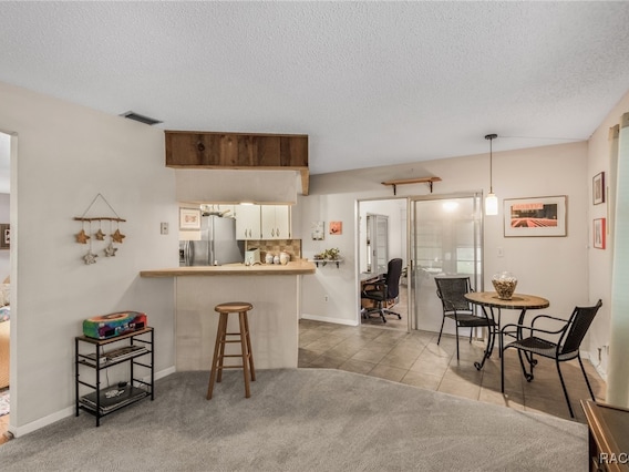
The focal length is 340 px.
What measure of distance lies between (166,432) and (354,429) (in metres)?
1.31

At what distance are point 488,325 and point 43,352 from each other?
4008mm

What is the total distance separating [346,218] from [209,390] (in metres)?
3.29

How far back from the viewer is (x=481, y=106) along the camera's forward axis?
2.76 m

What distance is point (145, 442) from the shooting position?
7.52 ft

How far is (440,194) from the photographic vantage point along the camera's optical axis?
4647 millimetres

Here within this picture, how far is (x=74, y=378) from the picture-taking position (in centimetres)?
274

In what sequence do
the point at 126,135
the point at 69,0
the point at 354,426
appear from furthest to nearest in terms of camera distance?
the point at 126,135, the point at 354,426, the point at 69,0

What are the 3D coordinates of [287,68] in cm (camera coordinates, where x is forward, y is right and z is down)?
(217, -17, -107)

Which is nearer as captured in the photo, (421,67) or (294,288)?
(421,67)

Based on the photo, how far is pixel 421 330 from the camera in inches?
193

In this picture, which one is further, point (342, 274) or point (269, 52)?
point (342, 274)

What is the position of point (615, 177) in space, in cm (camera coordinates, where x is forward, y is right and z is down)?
(243, 223, -43)

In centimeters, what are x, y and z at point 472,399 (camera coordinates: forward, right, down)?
(281, 133, 137)

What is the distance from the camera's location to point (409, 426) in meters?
2.42

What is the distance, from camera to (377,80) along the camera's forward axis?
91.0 inches

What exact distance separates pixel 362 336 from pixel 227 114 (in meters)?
3.34

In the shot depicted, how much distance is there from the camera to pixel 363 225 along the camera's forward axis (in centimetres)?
622

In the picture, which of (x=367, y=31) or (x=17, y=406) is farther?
(x=17, y=406)

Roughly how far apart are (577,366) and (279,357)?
3135 mm

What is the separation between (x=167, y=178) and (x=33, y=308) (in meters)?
1.57

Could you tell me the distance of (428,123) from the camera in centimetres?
319

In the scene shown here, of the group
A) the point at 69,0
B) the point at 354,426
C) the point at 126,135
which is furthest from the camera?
the point at 126,135
